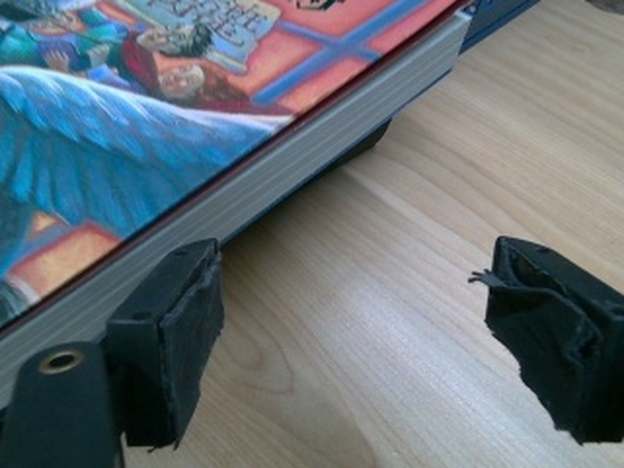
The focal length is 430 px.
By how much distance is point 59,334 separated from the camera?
0.084 metres

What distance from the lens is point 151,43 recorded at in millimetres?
122

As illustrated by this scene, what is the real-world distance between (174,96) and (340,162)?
0.347ft

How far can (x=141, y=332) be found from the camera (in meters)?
0.063

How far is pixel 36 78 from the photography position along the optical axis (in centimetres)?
11.2

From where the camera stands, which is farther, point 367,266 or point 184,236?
point 367,266

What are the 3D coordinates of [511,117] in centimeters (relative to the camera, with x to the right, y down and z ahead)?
(11.3, -6.6, 23.8)

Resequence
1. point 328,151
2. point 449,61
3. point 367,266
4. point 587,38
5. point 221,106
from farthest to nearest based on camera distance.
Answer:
point 587,38, point 367,266, point 449,61, point 328,151, point 221,106

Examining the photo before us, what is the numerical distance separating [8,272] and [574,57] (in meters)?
0.332

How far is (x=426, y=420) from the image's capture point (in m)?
0.142

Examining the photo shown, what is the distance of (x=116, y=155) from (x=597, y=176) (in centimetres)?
22.8

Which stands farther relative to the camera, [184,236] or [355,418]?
[355,418]

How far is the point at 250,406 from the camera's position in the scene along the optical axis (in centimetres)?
13.9

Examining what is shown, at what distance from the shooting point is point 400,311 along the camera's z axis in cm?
16.4

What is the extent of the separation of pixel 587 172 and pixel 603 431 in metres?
0.188

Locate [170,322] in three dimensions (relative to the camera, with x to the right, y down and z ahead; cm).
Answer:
(-2.2, 1.4, 6.5)

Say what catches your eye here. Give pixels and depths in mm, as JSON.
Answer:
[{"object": "books", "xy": [203, 143], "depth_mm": 97}]

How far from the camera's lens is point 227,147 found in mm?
96
